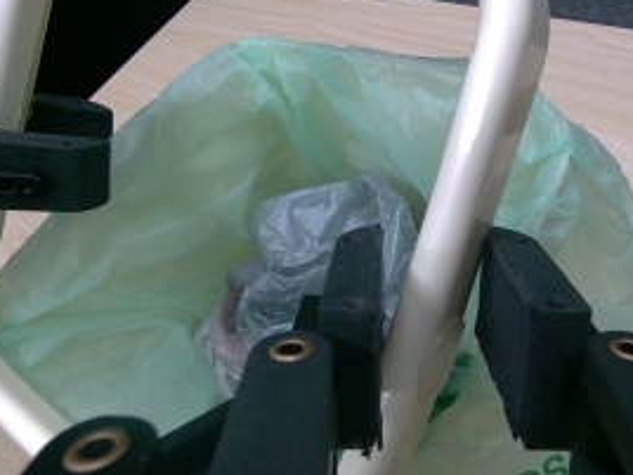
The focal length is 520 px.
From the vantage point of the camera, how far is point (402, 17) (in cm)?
42.6

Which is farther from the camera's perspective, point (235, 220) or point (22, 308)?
point (235, 220)

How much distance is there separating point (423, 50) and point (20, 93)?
299mm

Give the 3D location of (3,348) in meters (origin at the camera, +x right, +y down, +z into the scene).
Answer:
(-0.103, 0.037, 0.187)

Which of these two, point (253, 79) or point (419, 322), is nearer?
point (419, 322)

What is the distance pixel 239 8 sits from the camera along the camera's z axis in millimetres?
526

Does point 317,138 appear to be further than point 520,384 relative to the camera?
Yes

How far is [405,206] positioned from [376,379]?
132mm

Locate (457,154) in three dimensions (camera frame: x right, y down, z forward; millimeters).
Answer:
(25, -15, 90)

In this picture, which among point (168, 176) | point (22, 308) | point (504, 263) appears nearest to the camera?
point (504, 263)

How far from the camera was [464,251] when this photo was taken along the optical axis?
0.305 ft

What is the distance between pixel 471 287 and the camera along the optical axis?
9.9 centimetres

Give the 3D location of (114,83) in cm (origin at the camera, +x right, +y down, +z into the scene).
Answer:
(-19.4, -15.0, 53.1)

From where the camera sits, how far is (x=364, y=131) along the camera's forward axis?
0.676ft

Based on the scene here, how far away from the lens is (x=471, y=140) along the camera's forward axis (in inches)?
3.49

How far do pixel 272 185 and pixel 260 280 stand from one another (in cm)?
4.5

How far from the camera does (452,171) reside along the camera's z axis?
91 millimetres

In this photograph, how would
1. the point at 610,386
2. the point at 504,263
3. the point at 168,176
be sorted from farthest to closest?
the point at 168,176
the point at 504,263
the point at 610,386

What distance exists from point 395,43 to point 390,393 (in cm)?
37.0

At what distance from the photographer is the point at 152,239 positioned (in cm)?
21.6

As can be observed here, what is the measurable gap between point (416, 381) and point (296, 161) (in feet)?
0.520

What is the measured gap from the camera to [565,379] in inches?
2.81

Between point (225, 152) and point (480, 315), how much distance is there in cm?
15.2
